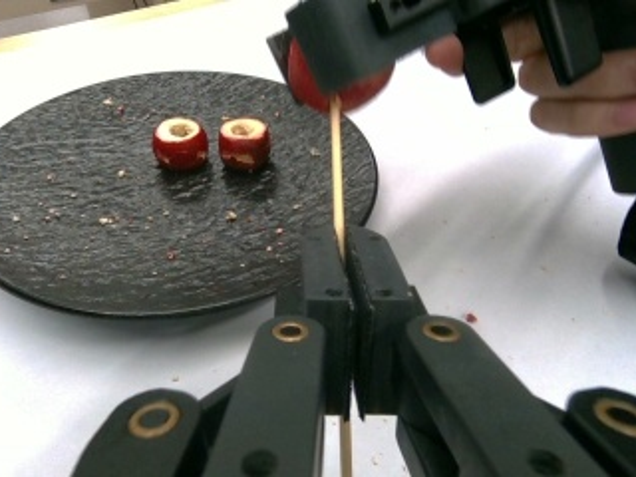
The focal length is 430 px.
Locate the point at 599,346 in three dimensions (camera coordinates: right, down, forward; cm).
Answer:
(12.1, 4.7, 19.1)

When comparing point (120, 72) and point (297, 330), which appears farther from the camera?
point (120, 72)

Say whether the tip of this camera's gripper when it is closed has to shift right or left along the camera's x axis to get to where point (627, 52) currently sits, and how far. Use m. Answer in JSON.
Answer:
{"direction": "right", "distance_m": 0.101}

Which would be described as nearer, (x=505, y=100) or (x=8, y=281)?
(x=8, y=281)

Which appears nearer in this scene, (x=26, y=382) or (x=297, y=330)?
(x=297, y=330)

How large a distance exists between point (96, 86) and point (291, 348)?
27.5cm

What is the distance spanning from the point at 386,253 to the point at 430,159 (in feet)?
0.686

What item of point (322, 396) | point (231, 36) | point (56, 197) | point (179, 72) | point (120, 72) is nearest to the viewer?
point (322, 396)

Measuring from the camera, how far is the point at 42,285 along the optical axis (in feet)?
0.526

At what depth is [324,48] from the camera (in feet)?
0.370

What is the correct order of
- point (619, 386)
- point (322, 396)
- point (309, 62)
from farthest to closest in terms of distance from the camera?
point (619, 386) > point (309, 62) > point (322, 396)

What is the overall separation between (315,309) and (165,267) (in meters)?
0.124

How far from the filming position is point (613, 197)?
0.892 feet

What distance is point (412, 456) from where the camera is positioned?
0.073 meters

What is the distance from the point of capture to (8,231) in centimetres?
18.1

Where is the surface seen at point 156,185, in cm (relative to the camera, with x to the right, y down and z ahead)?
(-8.7, -2.8, 22.7)

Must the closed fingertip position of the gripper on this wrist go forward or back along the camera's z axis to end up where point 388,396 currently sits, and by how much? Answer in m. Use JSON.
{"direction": "back", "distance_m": 0.034}

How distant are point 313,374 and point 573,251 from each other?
0.720ft

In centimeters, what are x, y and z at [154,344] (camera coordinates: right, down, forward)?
(-6.6, 4.3, 17.1)

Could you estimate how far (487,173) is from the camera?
0.921ft

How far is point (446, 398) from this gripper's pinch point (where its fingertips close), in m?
0.059

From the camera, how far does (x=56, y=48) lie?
14.06 inches

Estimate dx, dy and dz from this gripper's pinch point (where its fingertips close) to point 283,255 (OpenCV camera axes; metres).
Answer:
(-0.020, 0.000, 0.078)

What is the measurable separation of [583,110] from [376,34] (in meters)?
0.094

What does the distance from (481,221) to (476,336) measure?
7.46 inches

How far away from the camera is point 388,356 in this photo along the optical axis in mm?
78

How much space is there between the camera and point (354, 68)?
0.370 ft
